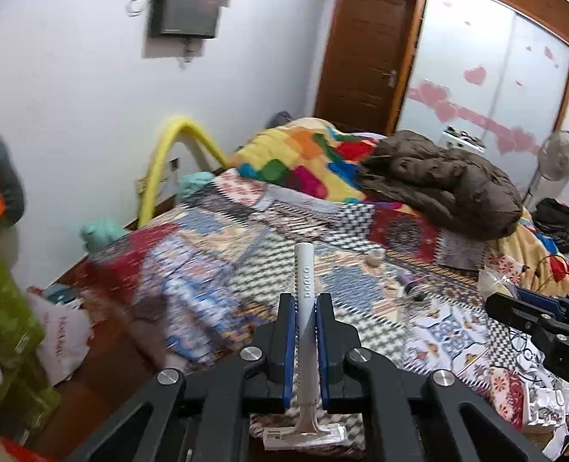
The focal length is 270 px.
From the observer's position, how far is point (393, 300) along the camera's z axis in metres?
0.505

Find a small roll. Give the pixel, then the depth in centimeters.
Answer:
(376, 257), 57.6 centimeters

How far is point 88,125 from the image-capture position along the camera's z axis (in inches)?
31.39

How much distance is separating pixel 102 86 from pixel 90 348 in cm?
98.9

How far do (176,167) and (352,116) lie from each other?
2.116m

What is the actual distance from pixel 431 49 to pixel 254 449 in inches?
104.45

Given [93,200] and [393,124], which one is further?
[393,124]

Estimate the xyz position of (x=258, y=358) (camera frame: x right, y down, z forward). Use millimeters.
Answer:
(-9, 39, 76)

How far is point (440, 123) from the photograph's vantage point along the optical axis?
1.865m

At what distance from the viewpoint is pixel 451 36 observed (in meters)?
1.437

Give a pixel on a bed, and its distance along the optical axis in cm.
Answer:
[241, 268], 53.1 cm

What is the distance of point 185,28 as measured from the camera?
907mm

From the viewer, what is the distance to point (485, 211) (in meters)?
0.541

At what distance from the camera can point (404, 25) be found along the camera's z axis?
1958 millimetres

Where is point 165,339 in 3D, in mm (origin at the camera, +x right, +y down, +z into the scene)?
(-205, 182, 402)

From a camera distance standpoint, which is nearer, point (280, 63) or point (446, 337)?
point (446, 337)

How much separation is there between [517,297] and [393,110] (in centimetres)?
228.1

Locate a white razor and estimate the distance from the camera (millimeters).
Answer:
[306, 338], 107 millimeters

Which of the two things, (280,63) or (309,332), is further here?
(280,63)

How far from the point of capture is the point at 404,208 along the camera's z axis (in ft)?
2.319

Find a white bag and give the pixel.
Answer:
(61, 338)

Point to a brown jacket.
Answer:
(443, 184)
